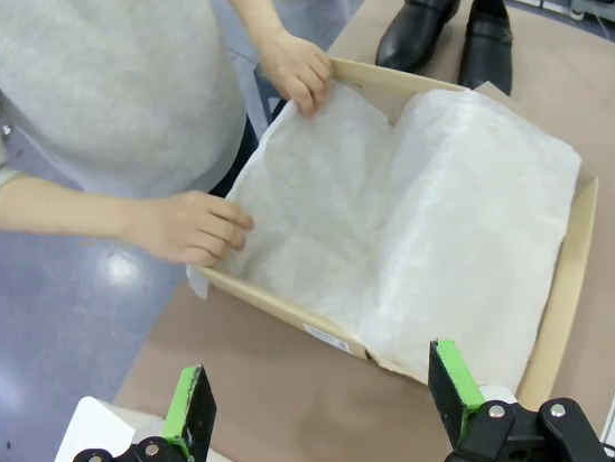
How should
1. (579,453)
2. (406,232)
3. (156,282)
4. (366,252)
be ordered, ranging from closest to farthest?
1. (579,453)
2. (406,232)
3. (366,252)
4. (156,282)

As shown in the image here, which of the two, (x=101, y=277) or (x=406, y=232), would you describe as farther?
(x=101, y=277)

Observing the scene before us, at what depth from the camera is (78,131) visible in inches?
17.76

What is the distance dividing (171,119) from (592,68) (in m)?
0.727

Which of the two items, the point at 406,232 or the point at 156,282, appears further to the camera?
the point at 156,282

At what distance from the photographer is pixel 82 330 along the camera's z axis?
5.593 ft

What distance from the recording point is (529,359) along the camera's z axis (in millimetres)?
417

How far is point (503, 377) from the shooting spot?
15.53 inches

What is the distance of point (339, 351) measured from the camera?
47.8 centimetres

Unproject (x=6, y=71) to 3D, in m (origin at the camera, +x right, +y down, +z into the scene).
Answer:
(-0.337, -0.178, 0.341)

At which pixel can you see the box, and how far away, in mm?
[575, 258], 430 mm

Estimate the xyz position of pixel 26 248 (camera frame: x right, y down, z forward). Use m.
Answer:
(-1.681, 0.103, 2.030)

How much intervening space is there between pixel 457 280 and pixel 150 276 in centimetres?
161.1

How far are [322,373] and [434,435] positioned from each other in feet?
0.503

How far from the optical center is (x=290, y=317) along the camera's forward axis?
404 millimetres

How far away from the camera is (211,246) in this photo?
410 millimetres

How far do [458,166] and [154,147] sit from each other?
409 millimetres

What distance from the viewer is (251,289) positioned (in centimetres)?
40.1
